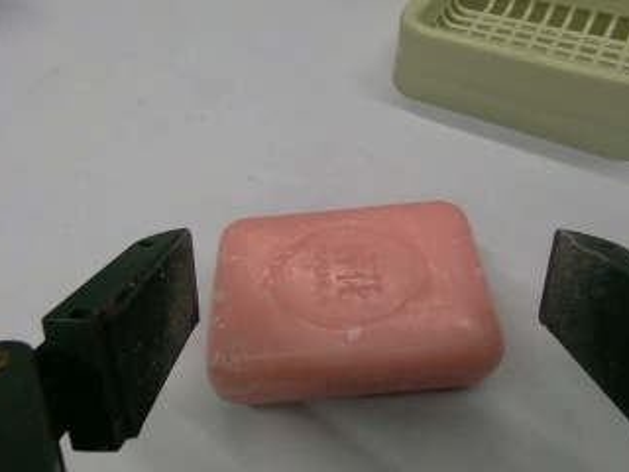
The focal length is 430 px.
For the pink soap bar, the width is 5.4 centimetres.
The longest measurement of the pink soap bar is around 7.6 centimetres.
